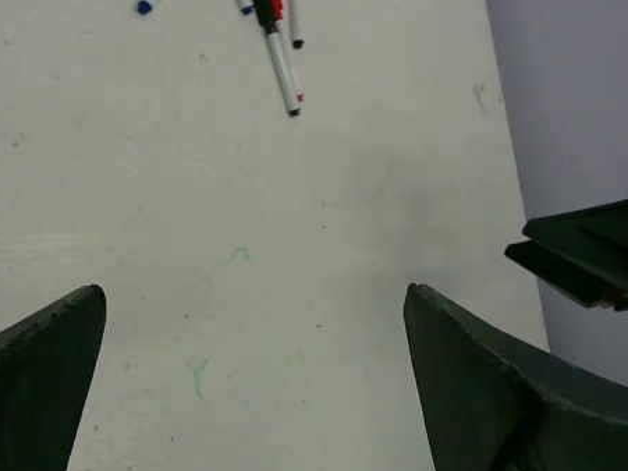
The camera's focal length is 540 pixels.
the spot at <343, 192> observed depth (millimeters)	493
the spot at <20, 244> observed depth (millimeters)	278
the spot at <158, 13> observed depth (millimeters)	366
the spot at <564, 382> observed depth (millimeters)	86
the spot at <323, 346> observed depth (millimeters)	443
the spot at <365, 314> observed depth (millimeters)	491
